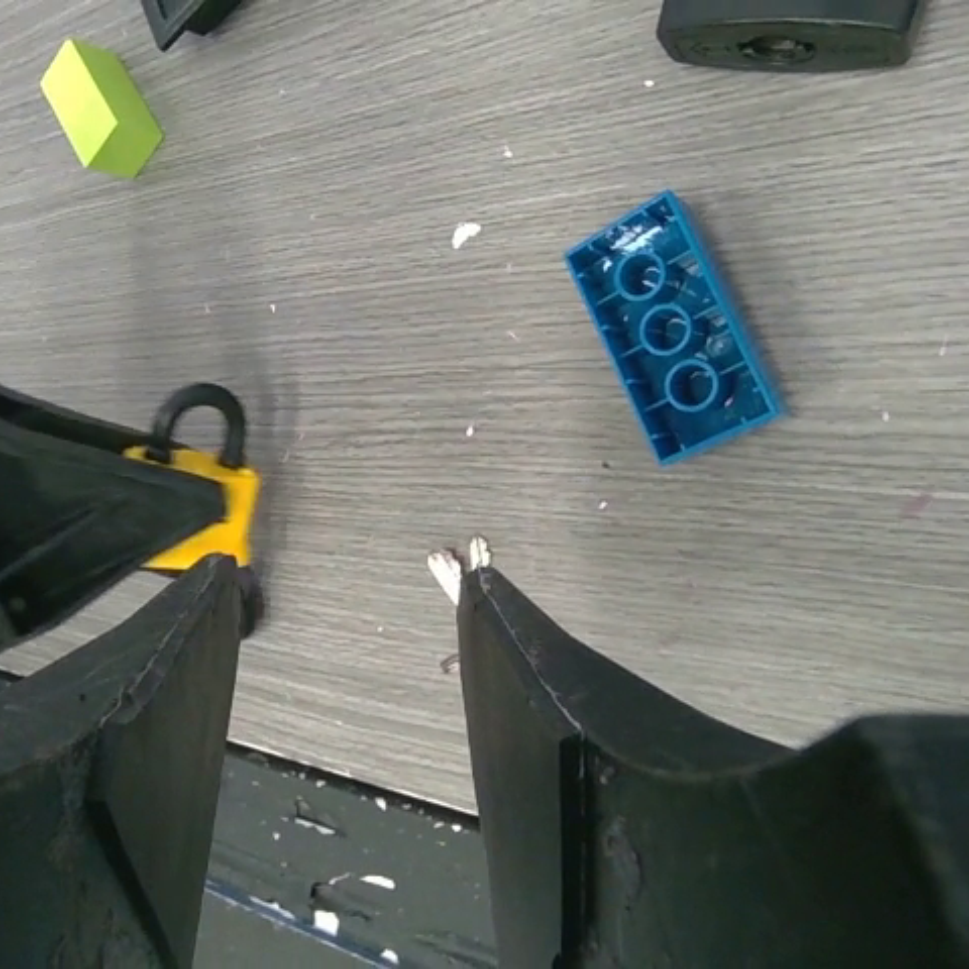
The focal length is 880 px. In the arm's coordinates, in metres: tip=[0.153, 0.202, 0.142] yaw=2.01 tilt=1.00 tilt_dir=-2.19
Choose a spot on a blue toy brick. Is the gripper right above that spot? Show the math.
Blue toy brick: pixel (675, 324)
Going straight down, the gripper lands at: (629, 527)
Gap right in the image ≈ 0.015 m
Gap up in the image ≈ 0.057 m
Image right, in the arm's axes = (cos(yaw), sin(yaw)) = (cos(2.01), sin(2.01)) = (-0.425, 0.905)
Image up, in the arm's axes = (-sin(yaw), cos(yaw)) = (-0.905, -0.425)
Move = gap right × image right + gap up × image up = 0.015 × (-0.425, 0.905) + 0.057 × (-0.905, -0.425) = (-0.058, -0.011) m
Goal = tip + move = (0.153, 0.202) + (-0.058, -0.011) = (0.095, 0.191) m
Distance to move = √((-0.058)² + (-0.011)²) = 0.059 m
Lined up (within 0.02 m)? 0.059 ≥ 0.02, so no
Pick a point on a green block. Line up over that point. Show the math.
Green block: pixel (97, 108)
Going straight down, the gripper lands at: (629, 527)
Gap right in the image ≈ -0.204 m
Gap up in the image ≈ 0.154 m
Image right, in the arm's axes = (cos(yaw), sin(yaw)) = (cos(2.01), sin(2.01)) = (-0.425, 0.905)
Image up, in the arm's axes = (-sin(yaw), cos(yaw)) = (-0.905, -0.425)
Move = gap right × image right + gap up × image up = -0.204 × (-0.425, 0.905) + 0.154 × (-0.905, -0.425) = (-0.053, -0.250) m
Goal = tip + move = (0.153, 0.202) + (-0.053, -0.250) = (0.100, -0.048) m
Distance to move = √((-0.053)² + (-0.250)²) = 0.256 m
Lined up to begin with (within 0.02 m)? 0.256 ≥ 0.02, so no
